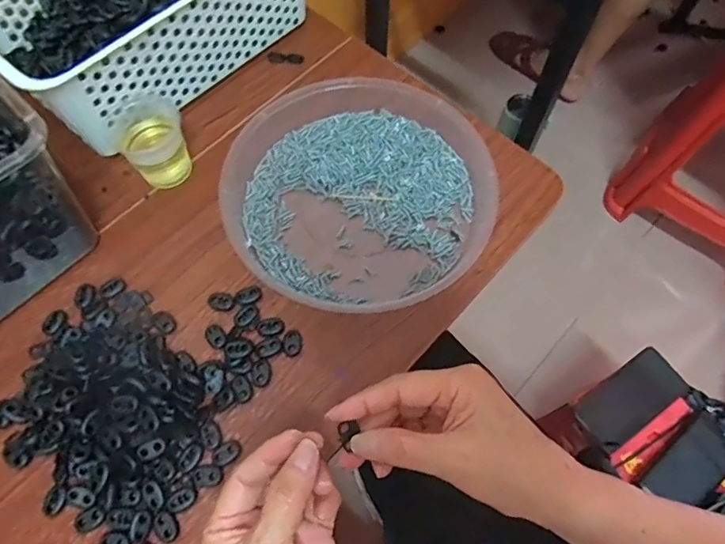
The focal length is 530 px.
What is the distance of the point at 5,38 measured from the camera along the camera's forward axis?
0.534 metres

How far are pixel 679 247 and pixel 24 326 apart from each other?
1.124 metres

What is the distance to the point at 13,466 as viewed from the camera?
0.389 meters

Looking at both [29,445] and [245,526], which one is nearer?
[245,526]

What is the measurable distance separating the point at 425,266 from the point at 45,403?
1.037 ft

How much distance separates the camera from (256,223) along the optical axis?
471 mm

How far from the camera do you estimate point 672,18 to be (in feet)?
4.341

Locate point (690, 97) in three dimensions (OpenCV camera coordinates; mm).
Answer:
(570, -303, 918)

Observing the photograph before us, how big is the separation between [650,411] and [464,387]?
0.651 meters

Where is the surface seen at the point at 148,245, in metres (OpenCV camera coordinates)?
(-0.192, -0.024, 0.474)

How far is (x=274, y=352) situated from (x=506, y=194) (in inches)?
10.17

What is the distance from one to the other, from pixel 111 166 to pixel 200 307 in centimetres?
17.4

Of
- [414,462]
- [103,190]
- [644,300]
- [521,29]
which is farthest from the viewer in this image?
[521,29]

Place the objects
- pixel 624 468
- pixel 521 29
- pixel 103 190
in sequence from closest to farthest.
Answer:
pixel 103 190, pixel 624 468, pixel 521 29

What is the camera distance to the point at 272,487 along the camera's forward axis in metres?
0.282

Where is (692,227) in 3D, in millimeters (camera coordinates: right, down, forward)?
(617, -84, 989)

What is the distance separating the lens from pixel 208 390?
1.334 ft

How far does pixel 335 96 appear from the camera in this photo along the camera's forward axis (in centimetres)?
51.3

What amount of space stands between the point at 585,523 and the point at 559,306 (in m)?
0.863

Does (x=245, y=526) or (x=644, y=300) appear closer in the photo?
(x=245, y=526)

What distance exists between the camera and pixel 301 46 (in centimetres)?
57.5

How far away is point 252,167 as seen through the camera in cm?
49.4

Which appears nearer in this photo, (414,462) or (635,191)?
(414,462)
